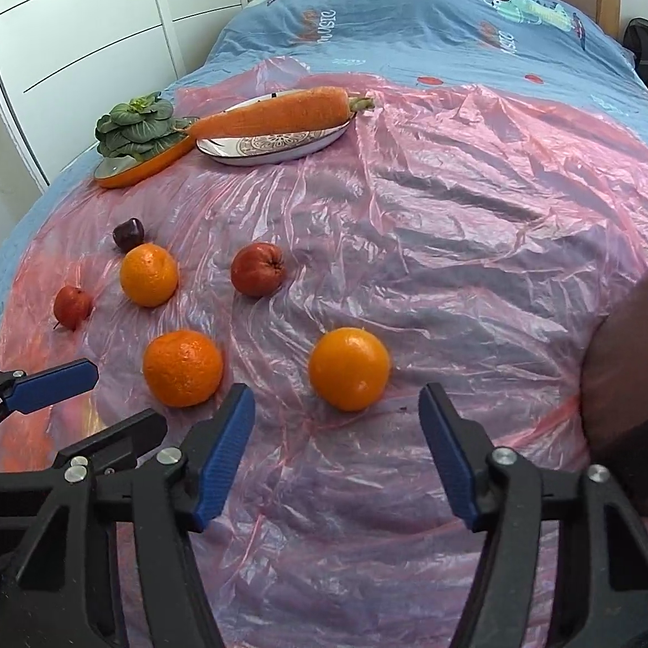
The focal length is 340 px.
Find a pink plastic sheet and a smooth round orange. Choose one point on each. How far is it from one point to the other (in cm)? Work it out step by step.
Pink plastic sheet: pixel (477, 227), depth ≈ 20.3 cm
Smooth round orange: pixel (347, 362), depth ≈ 14.8 cm
Difference in the image plane ≈ 11.4 cm
Depth difference = 20.3 − 14.8 = 5.5 cm
Total distance = √(difference in the image plane² + depth difference²) = √(11.4² + 5.5²) = 12.7 cm
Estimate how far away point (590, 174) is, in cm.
22.5
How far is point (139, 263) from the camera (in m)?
0.203
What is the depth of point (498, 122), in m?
0.310
